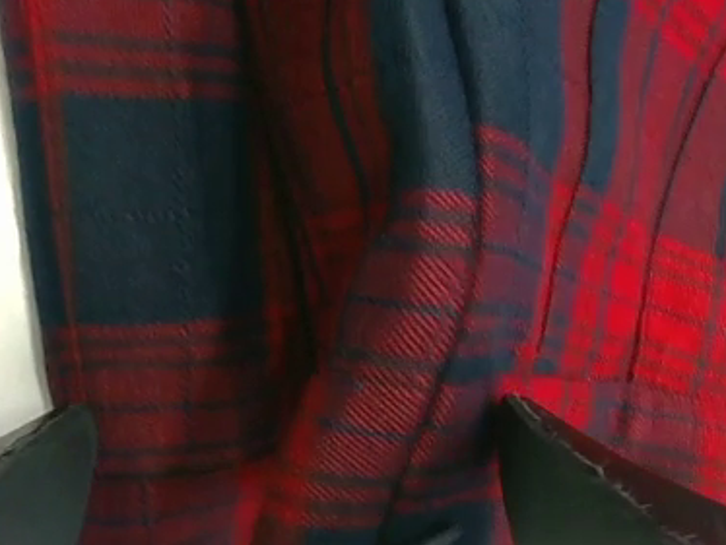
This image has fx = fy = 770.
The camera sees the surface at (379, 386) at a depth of one hundred twenty-five millimetres.
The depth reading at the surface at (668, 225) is one hundred ninety-four millimetres.
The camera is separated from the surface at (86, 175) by one hundred forty millimetres.
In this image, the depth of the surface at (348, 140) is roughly one hundred thirty-four millimetres.
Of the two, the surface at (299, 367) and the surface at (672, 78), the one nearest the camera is the surface at (299, 367).
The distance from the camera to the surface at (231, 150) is one hundred fifty-two millimetres.
